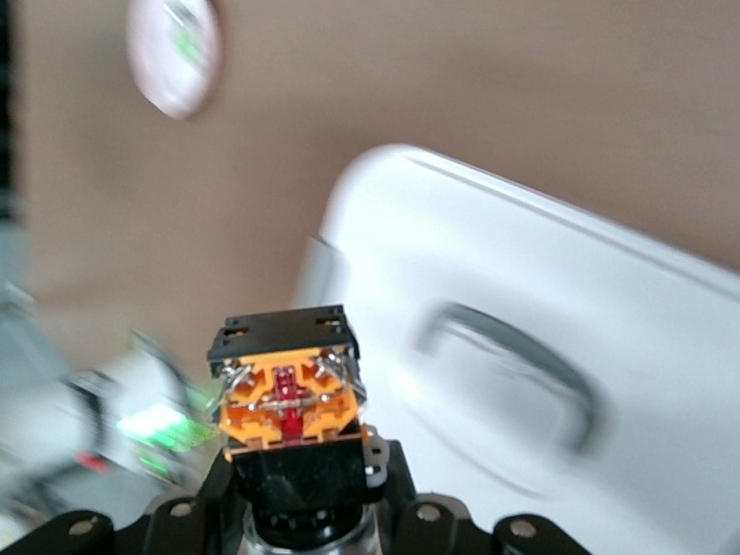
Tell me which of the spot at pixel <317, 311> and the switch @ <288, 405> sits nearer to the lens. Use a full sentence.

Of the switch @ <288, 405> and the spot at pixel <317, 311>, the one nearer the lens is the switch @ <288, 405>.

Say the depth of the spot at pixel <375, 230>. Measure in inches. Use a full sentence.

From where the picture was taken, the spot at pixel <375, 230> is about 14.3 inches away.

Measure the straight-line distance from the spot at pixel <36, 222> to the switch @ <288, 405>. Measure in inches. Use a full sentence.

The actual distance between the spot at pixel <36, 222> and the switch @ <288, 405> is close to 50.9 inches.

